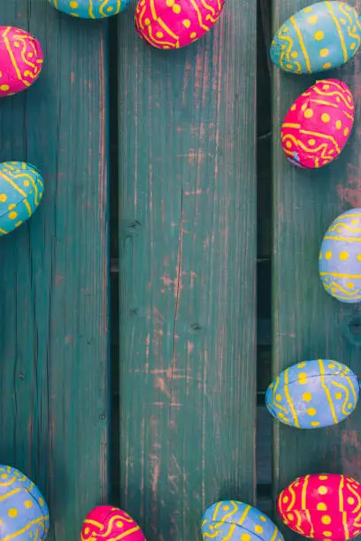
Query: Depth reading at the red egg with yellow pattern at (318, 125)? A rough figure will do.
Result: Approx. 0.41 m
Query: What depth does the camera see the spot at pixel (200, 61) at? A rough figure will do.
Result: Approx. 0.45 m
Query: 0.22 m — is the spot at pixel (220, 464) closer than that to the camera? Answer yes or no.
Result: No
